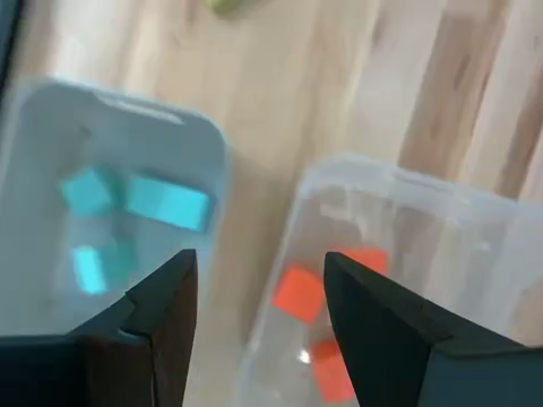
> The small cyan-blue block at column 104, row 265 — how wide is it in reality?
3.0 centimetres
